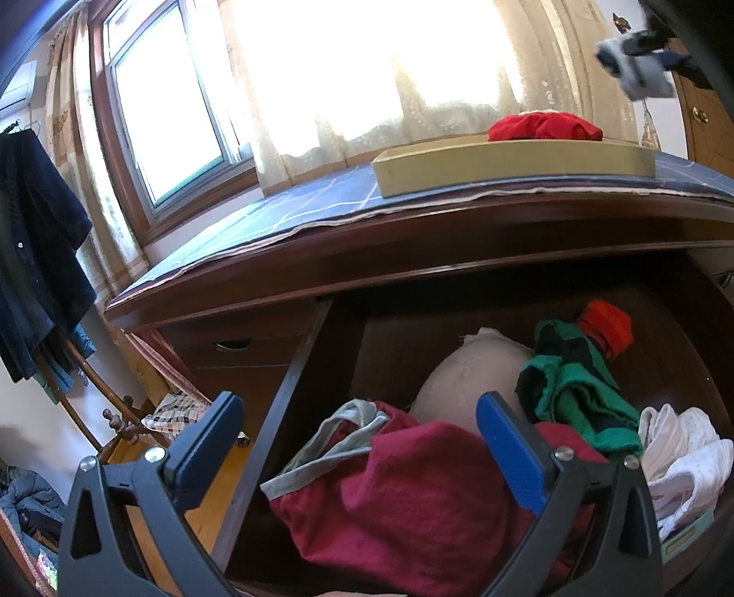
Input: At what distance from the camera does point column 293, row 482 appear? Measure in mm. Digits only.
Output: 130
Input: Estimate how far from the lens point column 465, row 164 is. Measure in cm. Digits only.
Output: 18.9
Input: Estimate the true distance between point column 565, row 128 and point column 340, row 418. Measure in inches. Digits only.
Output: 13.7
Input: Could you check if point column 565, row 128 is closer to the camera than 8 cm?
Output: no
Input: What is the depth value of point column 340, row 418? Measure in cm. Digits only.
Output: 16.9
